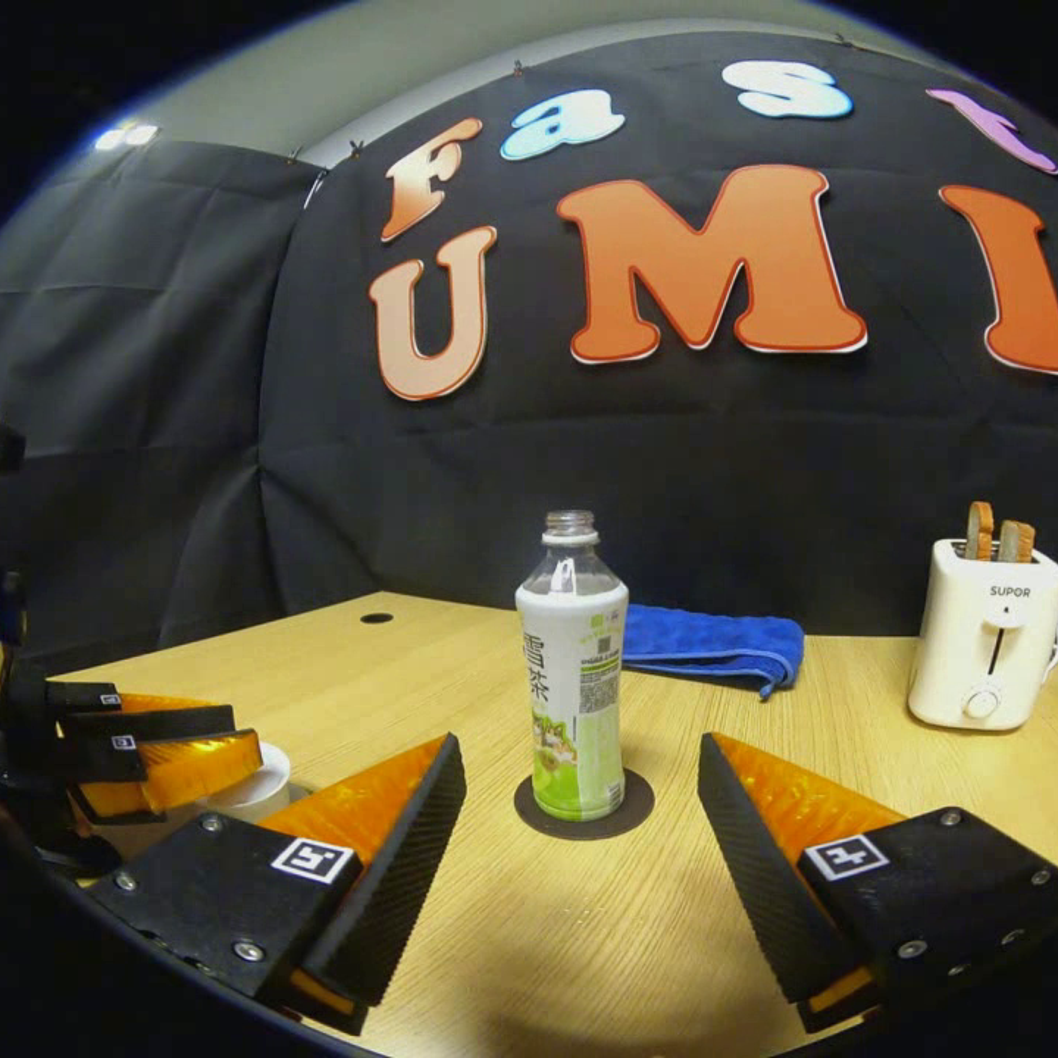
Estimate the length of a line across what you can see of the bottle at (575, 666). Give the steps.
Physical size ~ 4.6 cm
Edges: (526, 666), (620, 666)
Size in the image = 620 - 526 = 94 px
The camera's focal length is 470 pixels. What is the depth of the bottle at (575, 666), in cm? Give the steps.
Distance = focal length * physical size / size in the image = 470 * 4.6 / 94 = 23.0 cm
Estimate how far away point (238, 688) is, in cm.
41.0
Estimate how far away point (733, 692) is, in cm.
39.9
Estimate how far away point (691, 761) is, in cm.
29.6
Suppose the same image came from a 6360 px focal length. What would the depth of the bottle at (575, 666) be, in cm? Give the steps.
Distance = focal length * physical size / size in the image = 6360 * 4.6 / 94 = 311.2 cm
